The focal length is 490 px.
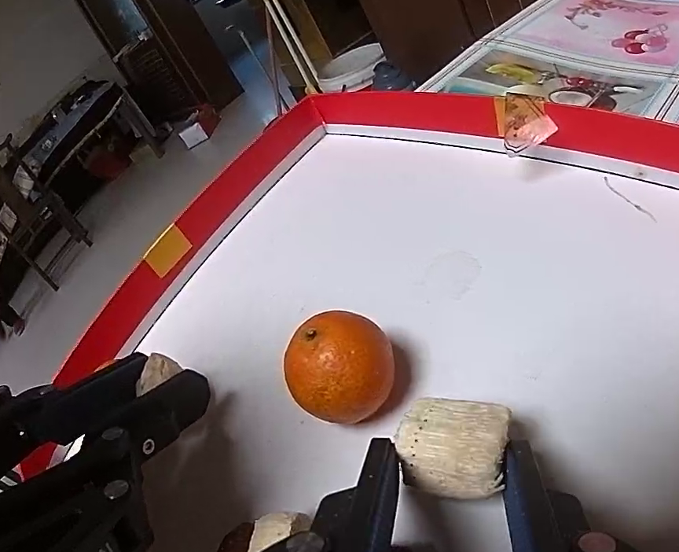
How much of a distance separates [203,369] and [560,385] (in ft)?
0.470

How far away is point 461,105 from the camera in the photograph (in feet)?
0.695

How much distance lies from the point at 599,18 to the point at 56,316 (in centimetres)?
287.1

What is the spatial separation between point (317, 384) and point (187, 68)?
3675 millimetres

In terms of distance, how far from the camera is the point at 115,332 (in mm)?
230

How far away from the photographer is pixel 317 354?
13.3cm

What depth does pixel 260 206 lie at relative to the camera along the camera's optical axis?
268 mm

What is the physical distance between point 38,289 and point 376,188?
356.0cm

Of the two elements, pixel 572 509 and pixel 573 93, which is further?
pixel 573 93

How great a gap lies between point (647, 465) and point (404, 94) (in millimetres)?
200

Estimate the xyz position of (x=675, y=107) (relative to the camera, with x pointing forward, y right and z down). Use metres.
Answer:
(0.194, 0.165, -0.093)

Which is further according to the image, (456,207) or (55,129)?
(55,129)

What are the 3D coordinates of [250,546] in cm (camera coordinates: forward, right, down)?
(11.2, -2.7, 6.9)

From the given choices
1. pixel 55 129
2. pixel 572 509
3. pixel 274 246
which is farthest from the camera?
pixel 55 129

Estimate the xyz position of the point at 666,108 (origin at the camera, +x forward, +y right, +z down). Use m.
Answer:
(0.196, 0.161, -0.092)

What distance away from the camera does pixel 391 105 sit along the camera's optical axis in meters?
0.243

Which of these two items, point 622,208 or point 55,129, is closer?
point 622,208

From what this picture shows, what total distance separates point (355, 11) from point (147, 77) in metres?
2.583

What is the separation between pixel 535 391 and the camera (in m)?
0.129

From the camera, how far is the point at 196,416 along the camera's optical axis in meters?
0.165

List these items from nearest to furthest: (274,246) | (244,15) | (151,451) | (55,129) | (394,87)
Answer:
(151,451), (274,246), (394,87), (55,129), (244,15)

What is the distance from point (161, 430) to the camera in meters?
0.146

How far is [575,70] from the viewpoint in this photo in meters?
0.254
